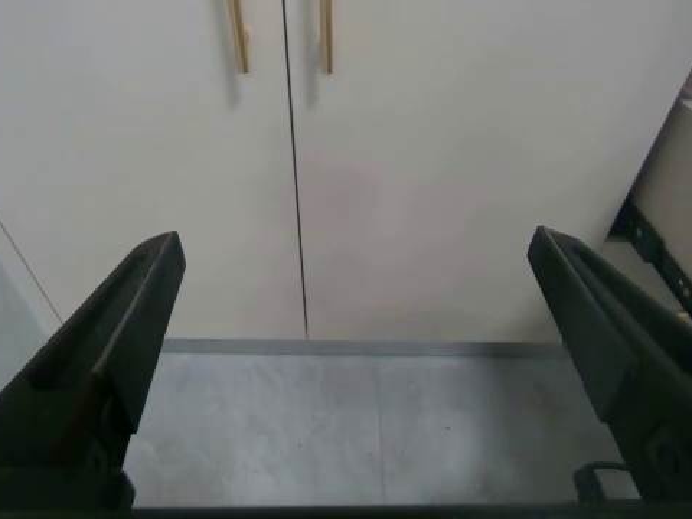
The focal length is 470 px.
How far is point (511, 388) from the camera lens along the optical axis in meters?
0.848

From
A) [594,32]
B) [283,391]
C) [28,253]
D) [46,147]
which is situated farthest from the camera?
[283,391]

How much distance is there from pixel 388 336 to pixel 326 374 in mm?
165

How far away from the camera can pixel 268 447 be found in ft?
2.498

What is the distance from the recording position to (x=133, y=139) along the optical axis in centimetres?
52.4

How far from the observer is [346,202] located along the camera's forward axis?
0.594 m

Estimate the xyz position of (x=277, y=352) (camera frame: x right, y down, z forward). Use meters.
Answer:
(-0.134, 0.181, 0.901)

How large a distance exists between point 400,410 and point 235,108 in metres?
0.571

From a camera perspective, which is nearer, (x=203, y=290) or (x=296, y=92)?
(x=296, y=92)

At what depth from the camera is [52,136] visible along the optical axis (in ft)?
1.700

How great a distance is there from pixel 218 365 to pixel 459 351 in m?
0.460

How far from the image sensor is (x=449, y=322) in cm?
75.7

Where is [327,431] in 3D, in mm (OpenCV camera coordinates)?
(-31, 292, 787)

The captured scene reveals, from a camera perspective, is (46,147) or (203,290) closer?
(46,147)

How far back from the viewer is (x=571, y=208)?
1.980ft

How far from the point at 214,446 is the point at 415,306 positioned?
0.404 meters

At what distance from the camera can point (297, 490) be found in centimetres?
70.6

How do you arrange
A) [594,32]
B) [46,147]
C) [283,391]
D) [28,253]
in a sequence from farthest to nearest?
1. [283,391]
2. [28,253]
3. [46,147]
4. [594,32]

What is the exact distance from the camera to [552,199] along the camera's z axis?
23.42 inches

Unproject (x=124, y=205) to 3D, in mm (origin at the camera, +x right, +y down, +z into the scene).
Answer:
(-284, -69, 587)

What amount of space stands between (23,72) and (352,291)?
48.5 centimetres

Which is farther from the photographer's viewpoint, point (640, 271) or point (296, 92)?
point (640, 271)

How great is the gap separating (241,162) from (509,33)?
0.313m
